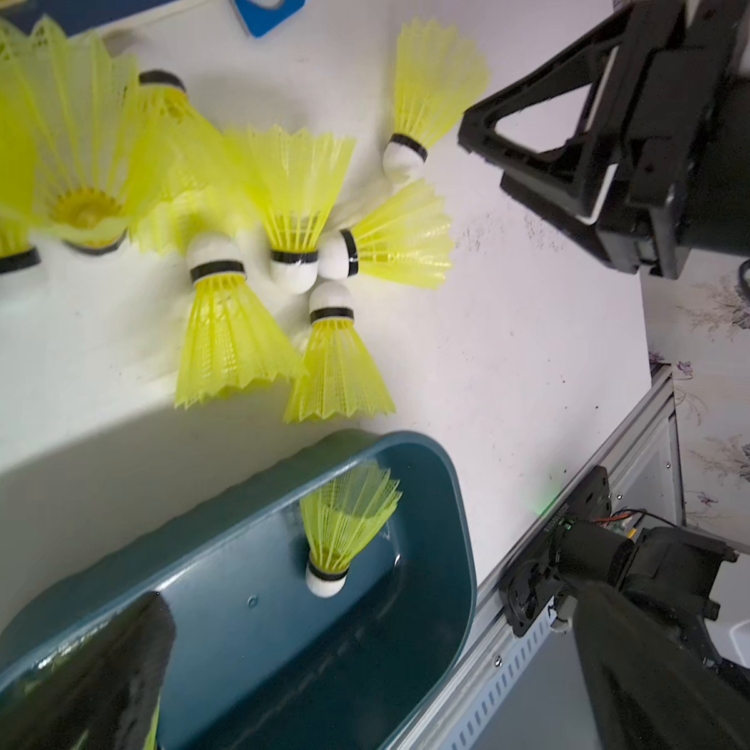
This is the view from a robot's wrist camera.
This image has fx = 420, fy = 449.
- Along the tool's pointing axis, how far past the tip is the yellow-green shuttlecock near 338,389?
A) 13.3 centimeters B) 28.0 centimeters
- A
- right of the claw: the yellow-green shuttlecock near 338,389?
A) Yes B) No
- B
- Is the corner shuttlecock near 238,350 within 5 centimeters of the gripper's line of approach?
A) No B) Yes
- A
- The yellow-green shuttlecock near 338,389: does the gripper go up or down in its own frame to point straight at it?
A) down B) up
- A
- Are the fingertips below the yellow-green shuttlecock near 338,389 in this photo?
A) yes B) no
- A
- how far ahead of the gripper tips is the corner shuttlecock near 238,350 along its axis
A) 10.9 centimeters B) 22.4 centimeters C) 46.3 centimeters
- A
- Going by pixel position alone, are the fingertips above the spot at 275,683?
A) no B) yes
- B
